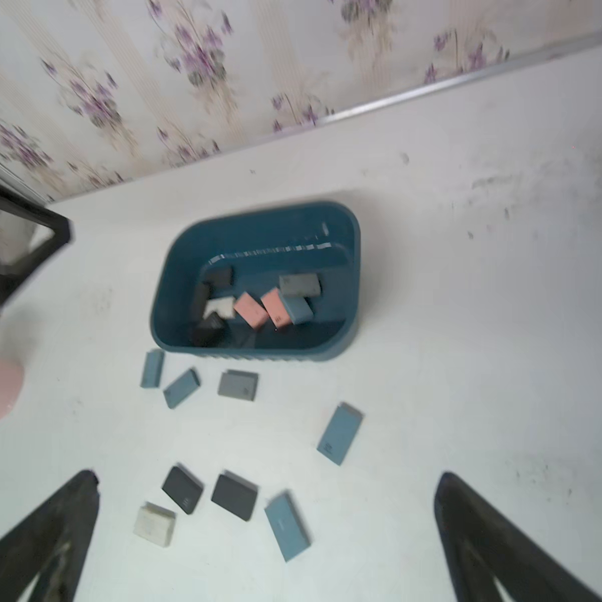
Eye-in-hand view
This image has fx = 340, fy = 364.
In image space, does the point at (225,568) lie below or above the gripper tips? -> Below.
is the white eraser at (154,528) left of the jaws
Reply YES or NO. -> YES.
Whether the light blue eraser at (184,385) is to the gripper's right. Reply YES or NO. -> NO.
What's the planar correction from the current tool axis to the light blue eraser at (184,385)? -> 95 mm to the left / 186 mm down.
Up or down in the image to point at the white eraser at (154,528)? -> Down.
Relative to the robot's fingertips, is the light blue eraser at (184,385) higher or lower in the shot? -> Higher.
